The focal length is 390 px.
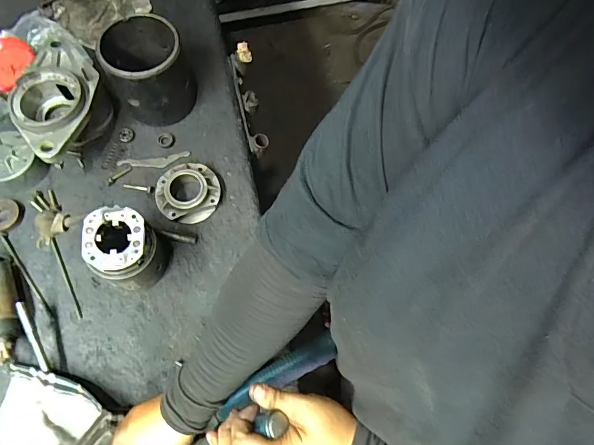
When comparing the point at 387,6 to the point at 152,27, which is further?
the point at 387,6

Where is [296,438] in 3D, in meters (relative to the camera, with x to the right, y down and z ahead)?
(0.000, 0.175, 0.313)

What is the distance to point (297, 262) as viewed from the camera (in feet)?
0.973

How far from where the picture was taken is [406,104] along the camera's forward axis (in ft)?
0.682

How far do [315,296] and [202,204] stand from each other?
0.910ft

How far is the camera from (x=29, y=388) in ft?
1.502

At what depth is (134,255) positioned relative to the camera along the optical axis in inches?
16.84

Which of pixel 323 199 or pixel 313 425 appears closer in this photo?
pixel 323 199

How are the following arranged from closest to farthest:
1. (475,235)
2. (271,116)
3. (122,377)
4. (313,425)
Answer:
(475,235), (313,425), (122,377), (271,116)

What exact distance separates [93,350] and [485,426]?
1.509 ft

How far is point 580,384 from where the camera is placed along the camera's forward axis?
0.545 feet

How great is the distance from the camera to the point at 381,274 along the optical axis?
0.211 m

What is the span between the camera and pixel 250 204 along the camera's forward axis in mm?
566

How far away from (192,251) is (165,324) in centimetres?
10.4

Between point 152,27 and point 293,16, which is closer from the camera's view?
point 152,27

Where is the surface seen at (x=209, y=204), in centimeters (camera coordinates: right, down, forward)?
(-12.5, -2.5, 55.0)

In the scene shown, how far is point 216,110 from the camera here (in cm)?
62.3

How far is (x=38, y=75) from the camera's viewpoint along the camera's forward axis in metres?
0.518

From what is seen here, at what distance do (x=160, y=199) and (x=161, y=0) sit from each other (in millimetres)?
378

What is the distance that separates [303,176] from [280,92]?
143.4 centimetres

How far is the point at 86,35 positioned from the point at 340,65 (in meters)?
1.318

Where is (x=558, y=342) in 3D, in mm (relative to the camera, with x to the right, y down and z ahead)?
(108, 49, 160)

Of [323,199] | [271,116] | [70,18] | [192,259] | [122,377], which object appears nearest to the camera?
[323,199]
